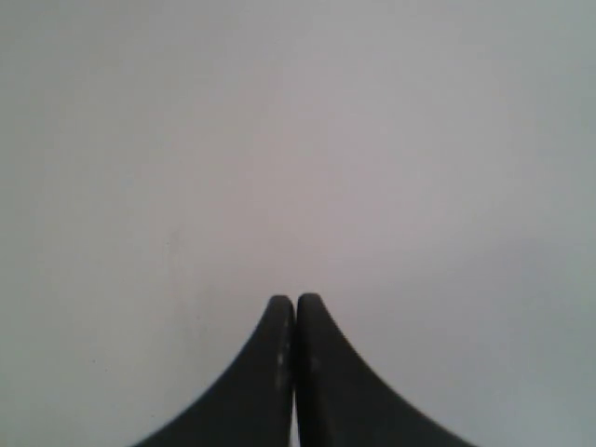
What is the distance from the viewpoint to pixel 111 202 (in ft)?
1.135

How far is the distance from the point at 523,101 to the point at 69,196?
13.74 inches

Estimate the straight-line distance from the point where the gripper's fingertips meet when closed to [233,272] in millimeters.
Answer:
214

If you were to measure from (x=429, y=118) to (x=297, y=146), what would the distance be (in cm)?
10.2

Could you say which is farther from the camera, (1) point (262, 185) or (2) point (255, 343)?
(1) point (262, 185)

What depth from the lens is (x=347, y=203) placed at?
336mm

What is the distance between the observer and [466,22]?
1.201 feet

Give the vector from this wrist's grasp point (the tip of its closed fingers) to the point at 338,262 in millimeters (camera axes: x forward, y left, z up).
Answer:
(206, -30, -10)

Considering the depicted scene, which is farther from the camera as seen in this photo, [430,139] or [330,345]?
[430,139]

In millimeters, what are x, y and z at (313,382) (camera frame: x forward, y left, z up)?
(78, -3, -30)

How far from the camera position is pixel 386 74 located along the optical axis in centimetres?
35.9

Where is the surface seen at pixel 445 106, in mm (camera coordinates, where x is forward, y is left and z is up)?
(350, -113, 74)

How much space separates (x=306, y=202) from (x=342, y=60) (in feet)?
0.391

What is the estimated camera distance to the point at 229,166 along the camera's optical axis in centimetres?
34.8

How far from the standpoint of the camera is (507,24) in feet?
1.193

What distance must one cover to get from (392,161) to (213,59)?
164 millimetres

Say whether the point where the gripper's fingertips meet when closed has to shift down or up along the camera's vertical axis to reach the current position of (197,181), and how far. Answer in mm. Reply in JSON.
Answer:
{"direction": "up", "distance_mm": 49}

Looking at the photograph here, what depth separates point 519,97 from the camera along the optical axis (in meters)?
0.348

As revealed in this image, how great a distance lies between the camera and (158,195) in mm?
345

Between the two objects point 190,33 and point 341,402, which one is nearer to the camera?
point 341,402

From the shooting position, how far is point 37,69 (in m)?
0.377

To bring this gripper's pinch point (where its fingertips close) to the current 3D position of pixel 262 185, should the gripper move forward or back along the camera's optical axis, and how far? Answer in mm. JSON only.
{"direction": "forward", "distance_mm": 223}

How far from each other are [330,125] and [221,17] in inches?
5.15

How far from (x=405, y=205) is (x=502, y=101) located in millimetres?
110

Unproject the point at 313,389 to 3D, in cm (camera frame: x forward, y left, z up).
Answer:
(7.6, -0.3, -3.1)
